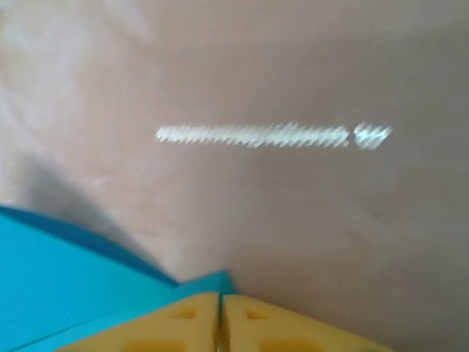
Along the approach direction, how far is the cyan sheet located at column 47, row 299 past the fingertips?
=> The cyan sheet located at column 47, row 299 lies ahead of the gripper tips, along the gripper axis, by 0.015 meters.
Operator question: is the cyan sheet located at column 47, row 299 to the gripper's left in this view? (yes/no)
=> yes
